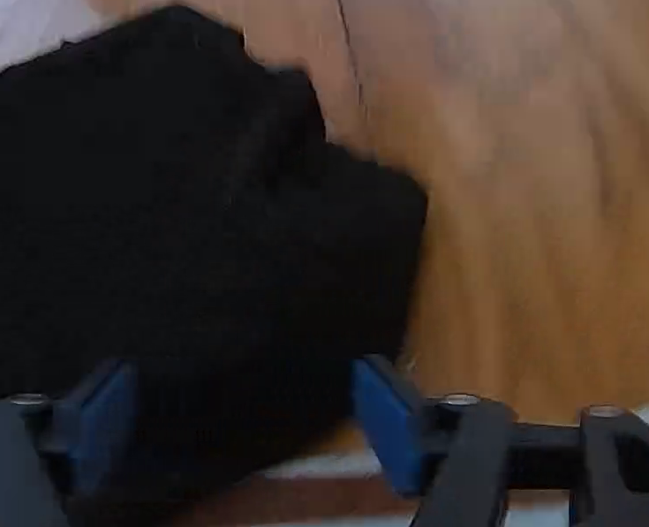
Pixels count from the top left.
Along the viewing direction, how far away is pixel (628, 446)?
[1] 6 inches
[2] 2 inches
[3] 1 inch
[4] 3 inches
[4] 3 inches
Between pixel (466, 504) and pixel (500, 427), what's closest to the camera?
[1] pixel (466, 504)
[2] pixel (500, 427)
[1] pixel (466, 504)
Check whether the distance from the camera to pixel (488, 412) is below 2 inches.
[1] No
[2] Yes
[1] No
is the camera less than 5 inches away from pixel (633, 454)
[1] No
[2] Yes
[2] Yes
